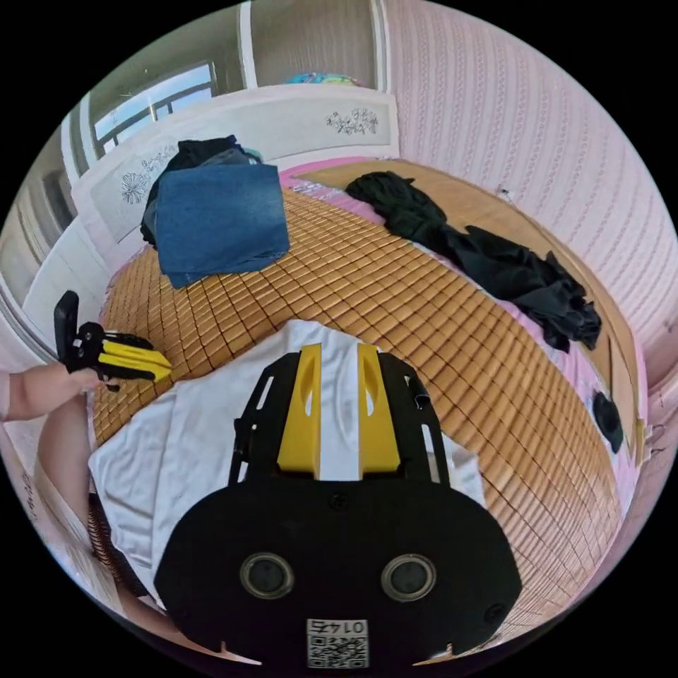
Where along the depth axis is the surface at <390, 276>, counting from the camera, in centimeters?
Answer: 37.4 cm
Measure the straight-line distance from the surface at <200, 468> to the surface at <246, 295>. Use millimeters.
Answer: 304 mm
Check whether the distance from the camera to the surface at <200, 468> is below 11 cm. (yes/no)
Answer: no
